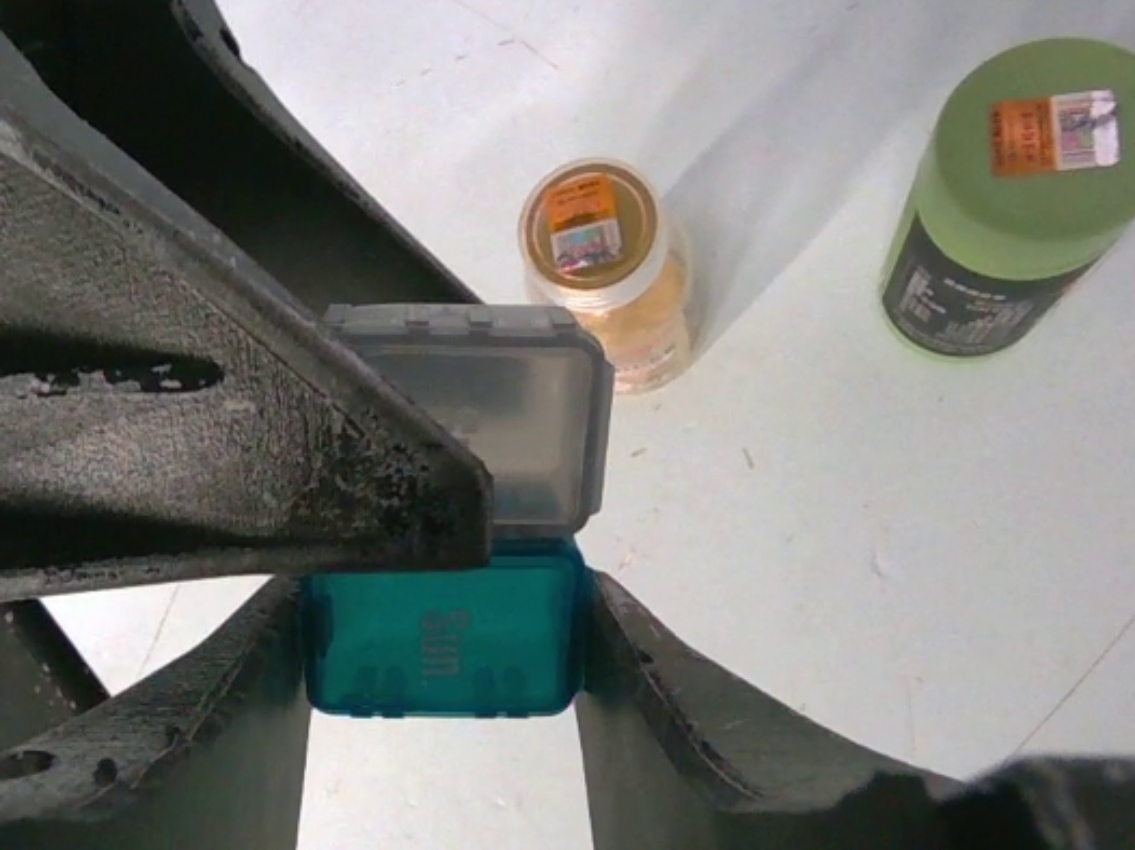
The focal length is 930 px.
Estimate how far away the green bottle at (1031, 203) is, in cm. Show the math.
Actual size ~ 4.9 cm
Endpoints: (939, 119), (1095, 262)
Apparent size = sqrt((1095 - 939)**2 + (262 - 119)**2) = 212 px
Depth = focal length * actual size / apparent size = 930 * 4.9 / 212 = 21.5 cm
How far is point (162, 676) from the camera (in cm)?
9.7
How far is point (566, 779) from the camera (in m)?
0.32
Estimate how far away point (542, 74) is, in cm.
36.4
